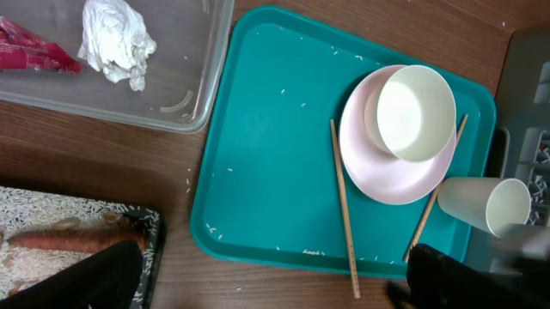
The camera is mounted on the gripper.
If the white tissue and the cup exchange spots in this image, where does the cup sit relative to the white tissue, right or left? left
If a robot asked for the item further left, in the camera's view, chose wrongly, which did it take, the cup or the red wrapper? the cup
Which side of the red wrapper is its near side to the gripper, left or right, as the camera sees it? right
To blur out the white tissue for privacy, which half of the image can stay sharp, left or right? right
